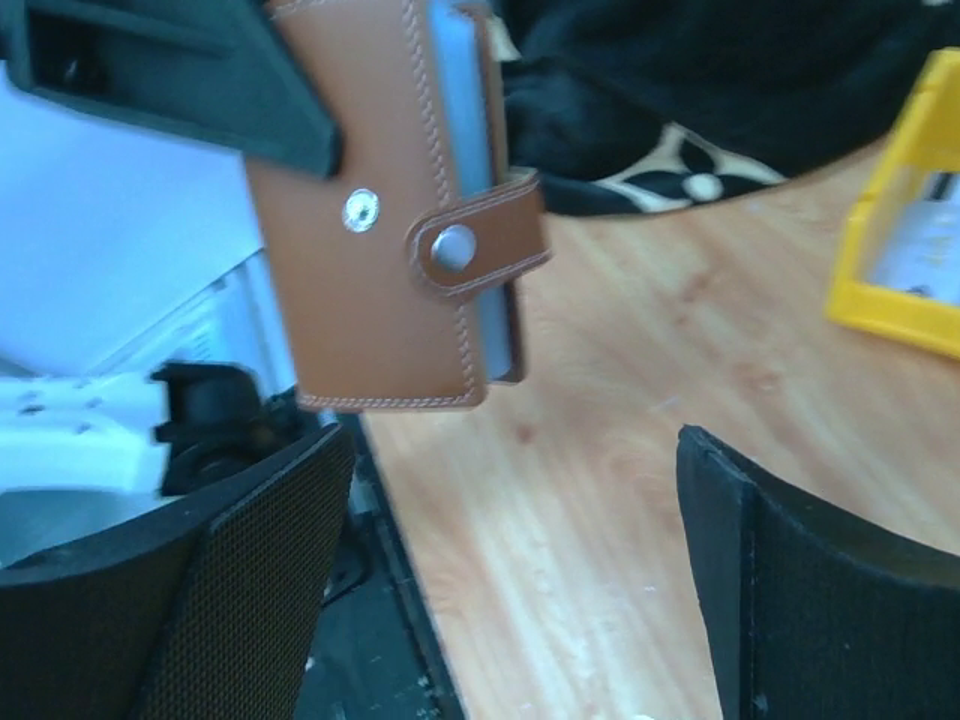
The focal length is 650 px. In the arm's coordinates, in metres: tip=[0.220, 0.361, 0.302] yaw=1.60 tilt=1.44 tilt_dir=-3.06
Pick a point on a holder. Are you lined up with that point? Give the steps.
Holder: at (377, 225)
Going straight down, the gripper lands at: (693, 636)
Offset right in the image ≈ -0.026 m
Offset up in the image ≈ 0.048 m
Image right, in the arm's axes = (cos(yaw), sin(yaw)) = (cos(1.60), sin(1.60)) = (-0.029, 1.000)
Image up, in the arm's axes = (-sin(yaw), cos(yaw)) = (-1.000, -0.029)
Move = offset right × image right + offset up × image up = -0.026 × (-0.029, 1.000) + 0.048 × (-1.000, -0.029) = (-0.047, -0.027) m
Goal = tip + move = (0.220, 0.361) + (-0.047, -0.027) = (0.173, 0.334) m
Length of the move = √((-0.047)² + (-0.027)²) = 0.054 m
Lined up (within 0.02 m)? 0.054 ≥ 0.02, so no
